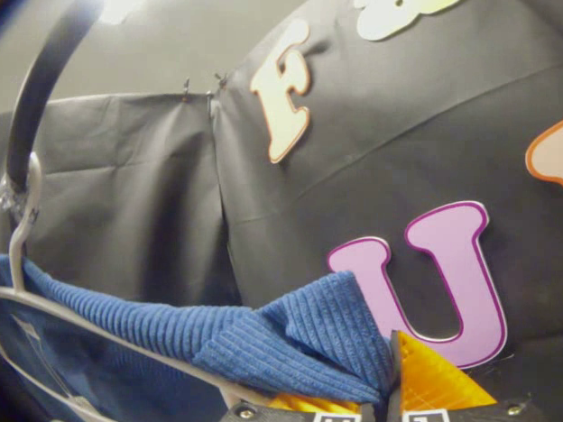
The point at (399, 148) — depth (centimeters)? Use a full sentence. The point at (399, 148) lies at roughly 37.0 cm from the camera.
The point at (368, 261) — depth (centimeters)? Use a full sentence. The point at (368, 261) lies at roughly 41.9 cm from the camera.
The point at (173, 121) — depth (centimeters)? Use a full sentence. The point at (173, 121) lies at roughly 87.6 cm from the camera.
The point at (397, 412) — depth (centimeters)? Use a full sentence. The point at (397, 412) lies at roughly 6.5 cm from the camera.
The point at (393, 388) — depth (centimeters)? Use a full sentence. The point at (393, 388) lies at roughly 7.9 cm from the camera.
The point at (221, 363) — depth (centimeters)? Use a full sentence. The point at (221, 363) lies at roughly 9.8 cm from the camera.
